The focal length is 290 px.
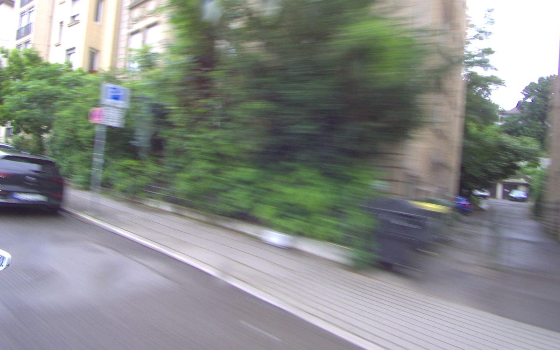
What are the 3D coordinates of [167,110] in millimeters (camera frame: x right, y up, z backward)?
(-3767, 2307, -9503)

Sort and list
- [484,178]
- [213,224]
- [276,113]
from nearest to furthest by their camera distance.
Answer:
[276,113], [213,224], [484,178]

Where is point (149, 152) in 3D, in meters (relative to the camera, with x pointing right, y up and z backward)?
(-4.81, 1.07, -10.47)

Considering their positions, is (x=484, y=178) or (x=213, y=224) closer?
(x=213, y=224)

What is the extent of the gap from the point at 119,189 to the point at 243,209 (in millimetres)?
6118

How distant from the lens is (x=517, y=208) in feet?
104

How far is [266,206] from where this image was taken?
657 cm

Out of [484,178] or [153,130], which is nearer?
[153,130]

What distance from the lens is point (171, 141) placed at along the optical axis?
895 cm

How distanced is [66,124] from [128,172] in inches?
185

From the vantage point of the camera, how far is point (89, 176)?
12407 millimetres

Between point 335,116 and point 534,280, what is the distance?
5.75m

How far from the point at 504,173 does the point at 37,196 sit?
113ft

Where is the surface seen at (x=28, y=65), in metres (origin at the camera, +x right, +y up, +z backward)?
(-12.86, 5.77, -14.65)

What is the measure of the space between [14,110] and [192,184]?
1173cm

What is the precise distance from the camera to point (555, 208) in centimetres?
1459

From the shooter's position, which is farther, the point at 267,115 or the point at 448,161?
the point at 448,161

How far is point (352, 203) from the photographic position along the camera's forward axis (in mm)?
5834

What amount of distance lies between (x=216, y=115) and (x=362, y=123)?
4897 mm

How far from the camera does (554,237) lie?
1408cm

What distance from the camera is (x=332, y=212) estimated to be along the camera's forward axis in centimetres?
632

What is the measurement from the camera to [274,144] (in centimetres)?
639

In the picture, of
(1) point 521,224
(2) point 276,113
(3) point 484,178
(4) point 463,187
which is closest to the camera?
(2) point 276,113
